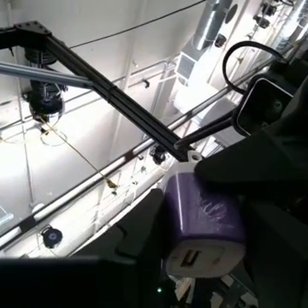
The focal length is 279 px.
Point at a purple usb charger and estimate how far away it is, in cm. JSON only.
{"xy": [201, 224], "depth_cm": 8.8}
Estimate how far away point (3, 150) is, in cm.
228.9
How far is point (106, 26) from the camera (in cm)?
223.6
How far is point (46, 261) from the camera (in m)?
0.036
